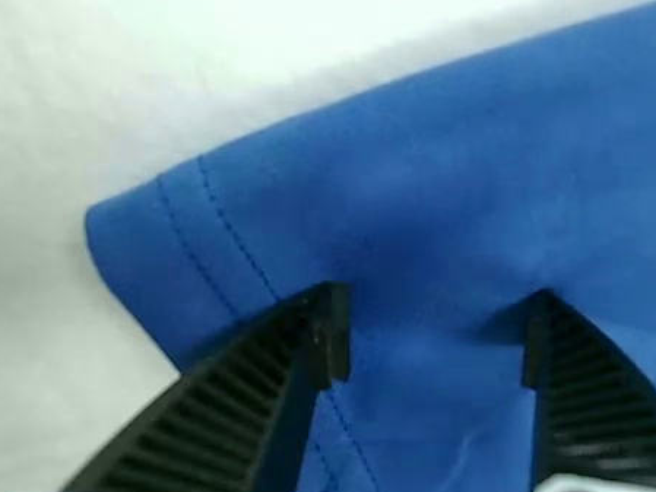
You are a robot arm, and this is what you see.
Point column 460, row 66 or point column 107, row 354, farther from camera? Use a full sentence.
Answer:
Of point column 460, row 66 and point column 107, row 354, the camera is farther from point column 107, row 354.
What's the z-distance of point column 57, row 69 from the camera? Measure in cm. Use a full sentence.
Answer:
In camera coordinates, point column 57, row 69 has a depth of 12.2 centimetres.
Need the closer of point column 548, row 155 and point column 345, row 383 to the camera. Use a full sentence.
Answer:
The nearer to the camera, of point column 548, row 155 and point column 345, row 383, is point column 548, row 155.
What's the straight distance from point column 57, row 69 over to point column 460, row 66? Measure in cm. Use a full sentence.
Answer:
Point column 57, row 69 and point column 460, row 66 sit about 7.3 centimetres from each other.
What distance separates point column 306, row 146 from the camera? Measure in cm. Use a full sentence.
Answer:
The camera is separated from point column 306, row 146 by 11.4 centimetres.
Can you tell how far point column 105, row 98 is from the camera? Measure in cm. Use a full sentence.
Answer:
The camera sees point column 105, row 98 at a depth of 12.4 centimetres.
